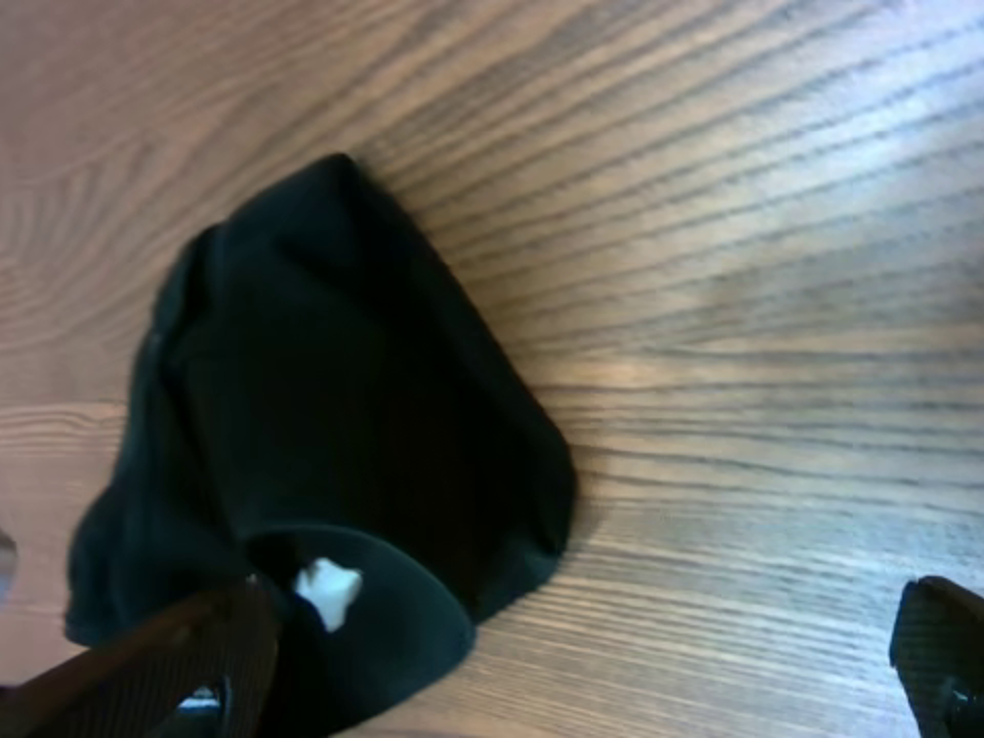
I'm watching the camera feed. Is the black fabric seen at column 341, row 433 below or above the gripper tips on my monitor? above
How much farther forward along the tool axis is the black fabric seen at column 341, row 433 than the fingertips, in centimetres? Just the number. 10.1
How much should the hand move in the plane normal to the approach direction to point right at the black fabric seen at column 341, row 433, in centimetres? left: 7.4, down: 3.0
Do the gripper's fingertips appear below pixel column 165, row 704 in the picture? no
